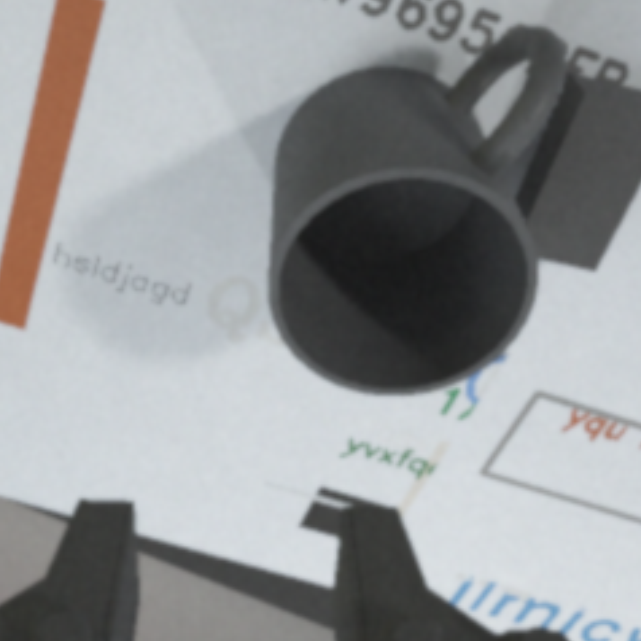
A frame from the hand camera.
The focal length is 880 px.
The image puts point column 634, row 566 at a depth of 45 cm.
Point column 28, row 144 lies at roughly 32 cm from the camera.
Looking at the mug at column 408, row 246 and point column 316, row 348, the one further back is the mug at column 408, row 246.
